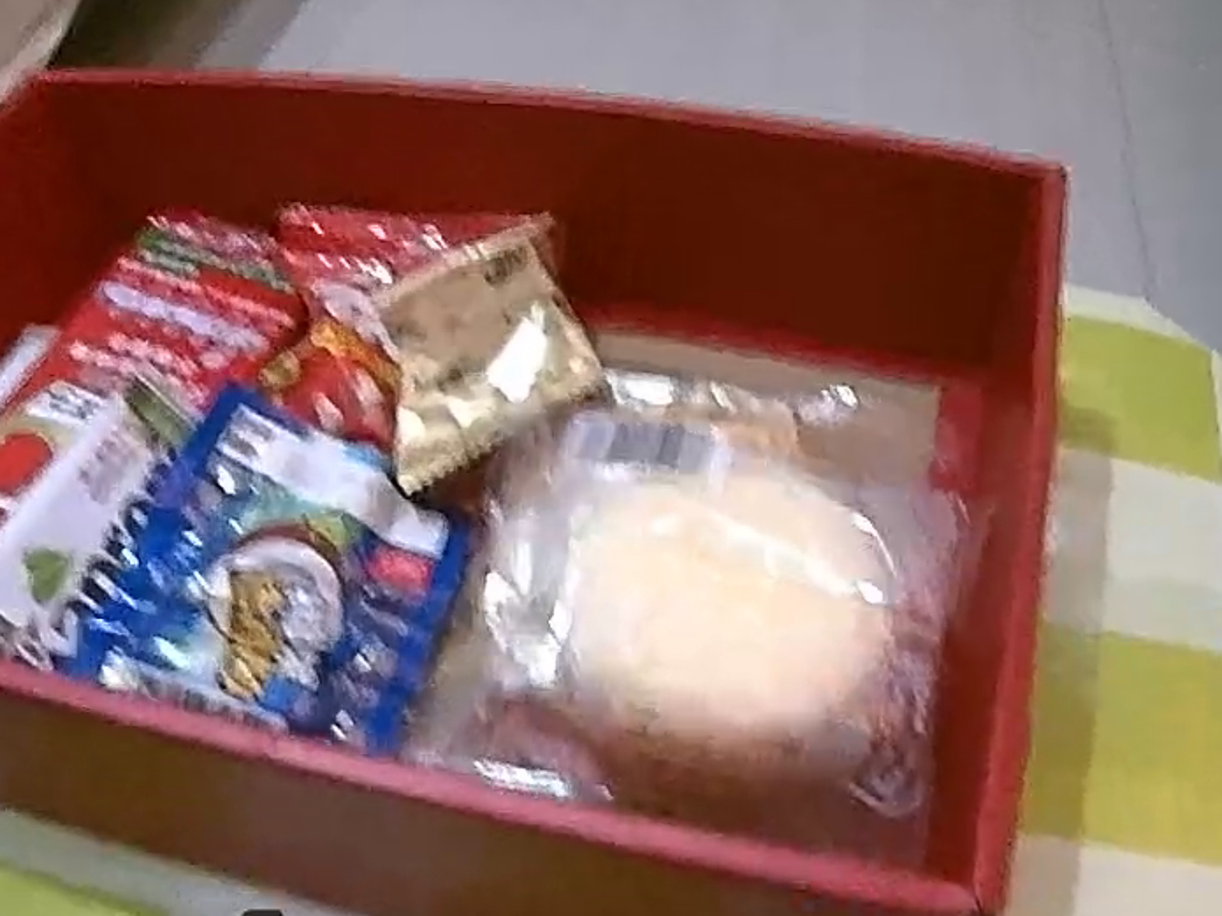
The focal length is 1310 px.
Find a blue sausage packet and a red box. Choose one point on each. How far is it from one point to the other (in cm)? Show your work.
Blue sausage packet: pixel (280, 588), depth ≈ 26.7 cm
Red box: pixel (730, 231), depth ≈ 31.4 cm
Gap across the image ≈ 13.6 cm
Depth gap = 31.4 − 26.7 = 4.7 cm
Total distance = √(gap across the image² + depth gap²) = √(13.6² + 4.7²) = 14.4 cm
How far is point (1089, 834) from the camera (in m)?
0.256
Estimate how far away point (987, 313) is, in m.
0.310
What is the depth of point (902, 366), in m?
0.327
